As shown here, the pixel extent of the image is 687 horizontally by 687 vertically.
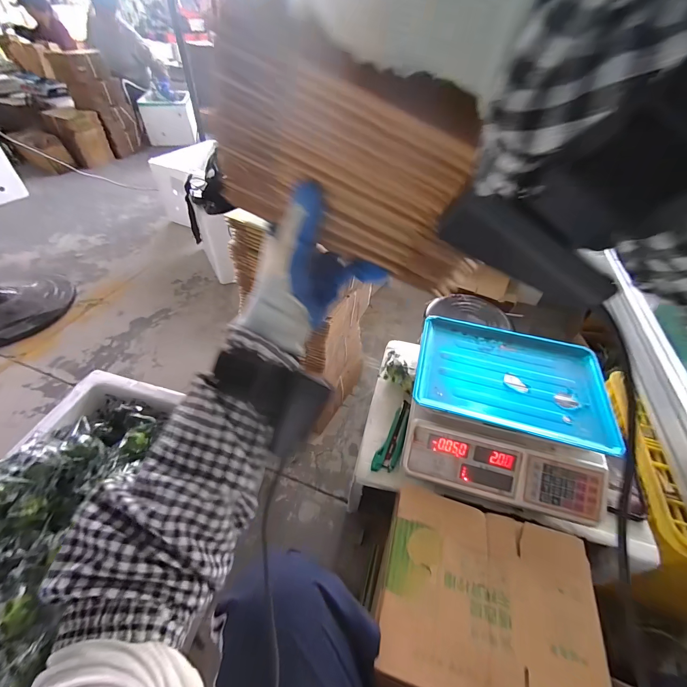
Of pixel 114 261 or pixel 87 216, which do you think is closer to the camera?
pixel 114 261

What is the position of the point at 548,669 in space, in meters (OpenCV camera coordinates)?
(0.248, 0.394, 0.387)

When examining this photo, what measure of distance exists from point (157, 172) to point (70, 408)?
1477 millimetres

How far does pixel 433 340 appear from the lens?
66.8 cm

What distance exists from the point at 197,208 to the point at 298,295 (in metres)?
1.32

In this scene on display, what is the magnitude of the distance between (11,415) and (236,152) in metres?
1.22

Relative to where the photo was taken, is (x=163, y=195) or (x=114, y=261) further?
(x=163, y=195)

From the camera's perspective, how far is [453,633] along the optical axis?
40.6 cm

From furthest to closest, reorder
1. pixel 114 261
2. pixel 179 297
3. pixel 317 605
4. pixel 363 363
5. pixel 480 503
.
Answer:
pixel 114 261 > pixel 179 297 > pixel 363 363 > pixel 480 503 > pixel 317 605

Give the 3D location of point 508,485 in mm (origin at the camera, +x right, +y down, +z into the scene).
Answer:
(278, 238, 537)

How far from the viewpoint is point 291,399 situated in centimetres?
26.3

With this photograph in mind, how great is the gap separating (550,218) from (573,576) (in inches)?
21.93

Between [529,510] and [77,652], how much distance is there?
1.933 feet

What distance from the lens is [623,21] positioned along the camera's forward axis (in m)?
0.06

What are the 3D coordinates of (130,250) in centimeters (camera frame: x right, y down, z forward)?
(-107.2, -46.6, 161.4)

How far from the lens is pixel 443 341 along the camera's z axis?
26.48 inches

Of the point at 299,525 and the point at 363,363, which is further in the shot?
the point at 363,363

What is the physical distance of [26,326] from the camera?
47.14 inches

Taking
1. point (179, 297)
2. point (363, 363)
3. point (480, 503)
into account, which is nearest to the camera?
point (480, 503)

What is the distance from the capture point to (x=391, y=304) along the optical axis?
136.9cm

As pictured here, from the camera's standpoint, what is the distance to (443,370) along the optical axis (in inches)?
24.57

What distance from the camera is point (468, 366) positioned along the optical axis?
63.8 cm

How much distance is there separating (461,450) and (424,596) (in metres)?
0.22
